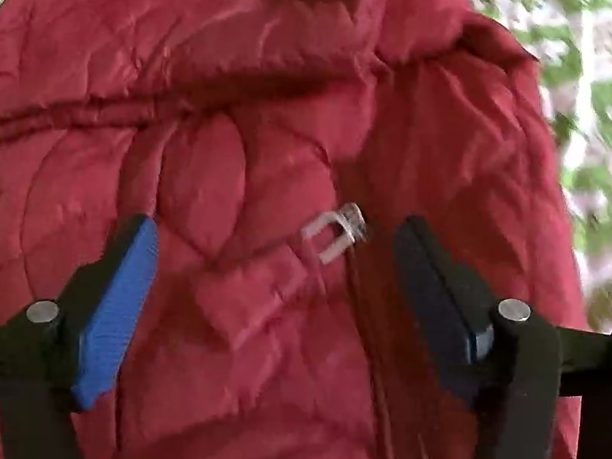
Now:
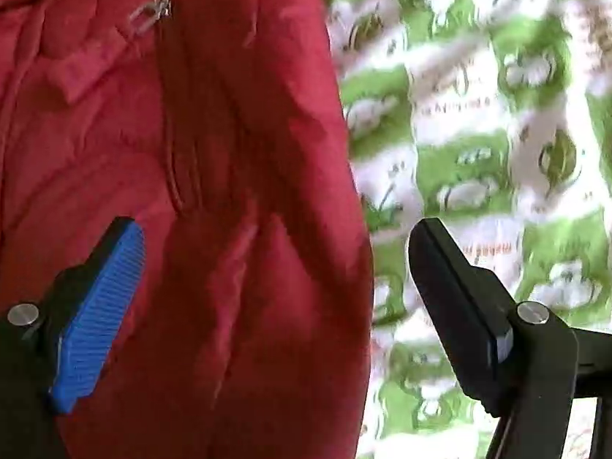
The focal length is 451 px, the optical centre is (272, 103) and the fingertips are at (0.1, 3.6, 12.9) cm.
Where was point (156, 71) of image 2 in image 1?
[354, 321]
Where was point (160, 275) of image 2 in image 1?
out of view
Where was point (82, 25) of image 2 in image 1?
[227, 209]
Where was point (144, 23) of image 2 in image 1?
[330, 248]
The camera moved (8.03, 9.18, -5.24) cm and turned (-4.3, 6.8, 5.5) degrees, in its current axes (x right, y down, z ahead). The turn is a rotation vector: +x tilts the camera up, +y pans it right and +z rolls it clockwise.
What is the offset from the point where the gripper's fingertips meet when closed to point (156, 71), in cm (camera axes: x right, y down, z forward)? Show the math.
Match in image 1: (354, 321)
Lens distortion: too large to triangulate
Depth: about 22.2 cm
Right of the camera = (x - centre x) * depth / focal length = (156 - 272) * 22.2 / 451 = -5.7 cm
Down from the camera = (y - centre y) * depth / focal length = (71 - 103) * 22.2 / 451 = -1.6 cm
From the fingertips = (right, down, depth) - fingertips = (-5.7, -1.6, 22.2) - (0.1, 3.6, 12.9) = (-5.8, -5.2, 9.3) cm
Between the fingers? no
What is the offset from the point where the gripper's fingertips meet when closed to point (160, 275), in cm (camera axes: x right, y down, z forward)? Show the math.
Match in image 1: out of view, so can't triangulate
Depth: about 14.5 cm
Right of the camera: about -3.9 cm
Down from the camera: about 6.0 cm
From the fingertips = (right, down, depth) - fingertips = (-3.9, 6.0, 14.5) - (0.1, 3.6, 12.9) = (-4.0, 2.4, 1.6) cm
Between the fingers? no
